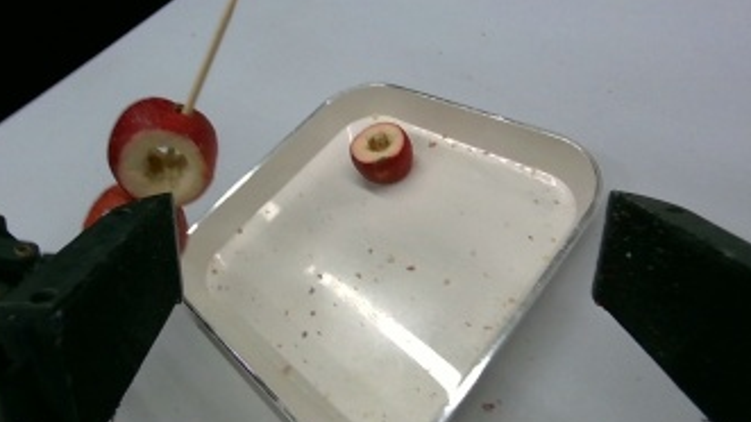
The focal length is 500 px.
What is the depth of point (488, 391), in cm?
16.6
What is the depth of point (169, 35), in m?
0.468
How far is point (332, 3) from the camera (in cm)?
39.5
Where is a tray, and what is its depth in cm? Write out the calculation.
Pixel: (568, 150)
Edge pixels: (254, 389), (520, 123)
Span in the image = √((520 - 254)² + (389 - 123)²) = 376 px
Actual span ≈ 15.4 cm
Distance = focal length · actual span / span in the image = 500 · 15.4 / 376 = 20.5 cm
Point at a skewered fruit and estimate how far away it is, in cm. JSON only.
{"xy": [164, 150], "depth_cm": 13.6}
